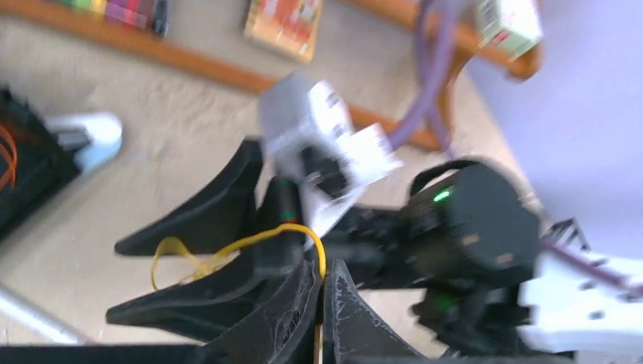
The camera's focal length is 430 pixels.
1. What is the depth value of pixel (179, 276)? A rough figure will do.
0.39m
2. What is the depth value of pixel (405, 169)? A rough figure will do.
0.55m
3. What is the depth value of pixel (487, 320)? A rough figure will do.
0.27m
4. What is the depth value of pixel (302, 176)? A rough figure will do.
0.19m
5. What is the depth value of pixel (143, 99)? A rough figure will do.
0.42m
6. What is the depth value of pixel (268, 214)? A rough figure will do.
0.24m
